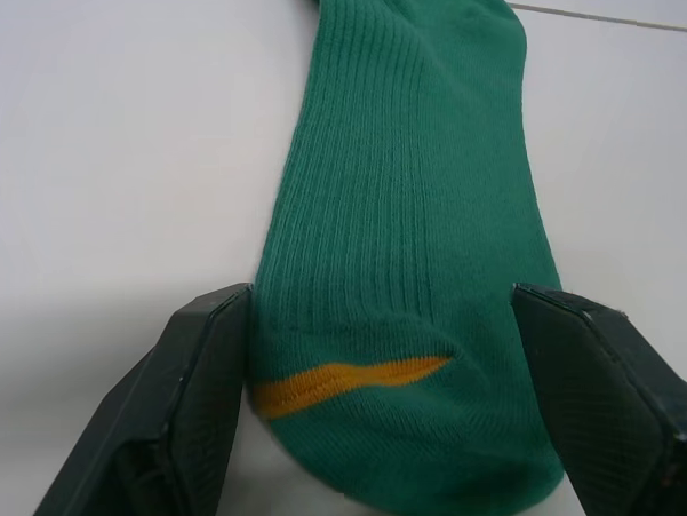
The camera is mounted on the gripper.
How far from the camera would you say the surface at x=349, y=39 is (cm)? The surface at x=349, y=39 lies at roughly 14.2 centimeters from the camera.
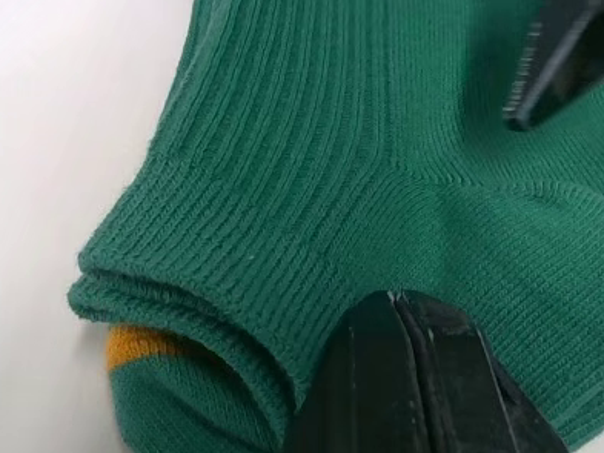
How far from the camera would you say the surface at x=231, y=235 is (cm)? The surface at x=231, y=235 lies at roughly 8.9 centimeters from the camera.
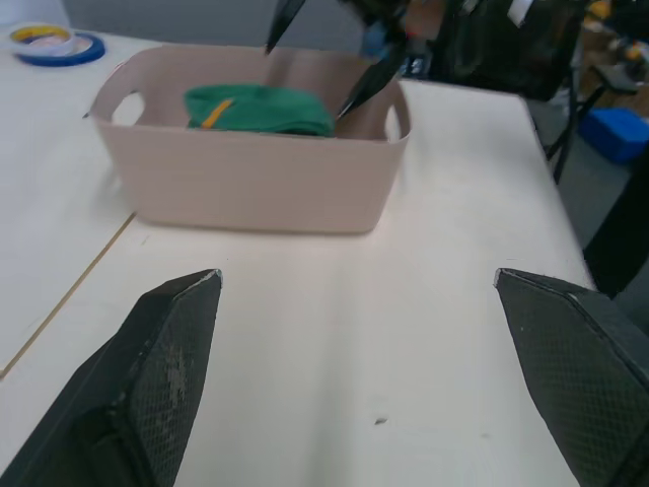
How far from the camera would you say the surface at x=333, y=246 is (cm)? The surface at x=333, y=246 lies at roughly 34.5 centimeters from the camera.
